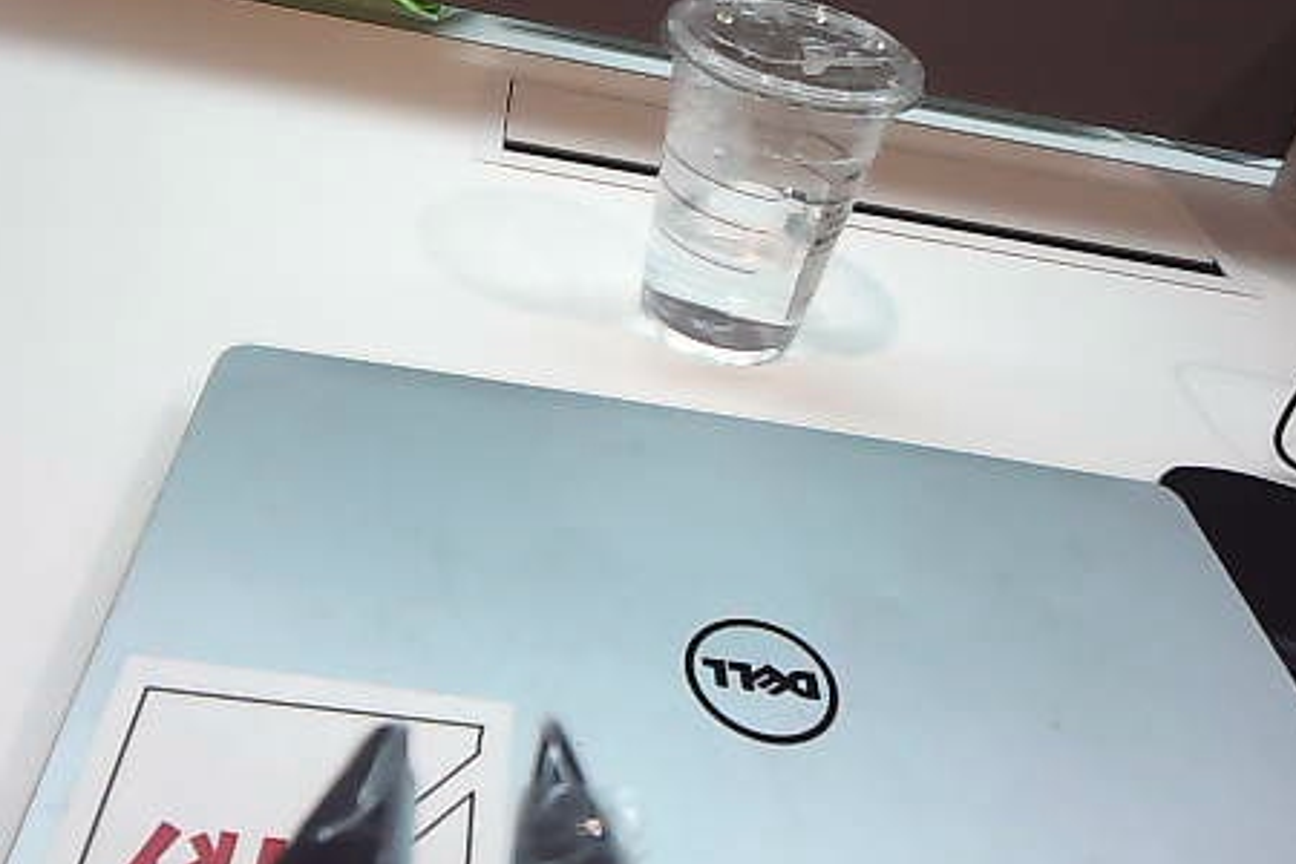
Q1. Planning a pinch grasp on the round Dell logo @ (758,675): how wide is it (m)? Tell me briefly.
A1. It measures about 0.039 metres.

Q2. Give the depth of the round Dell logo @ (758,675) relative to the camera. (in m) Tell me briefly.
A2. I'd say 0.336 metres.

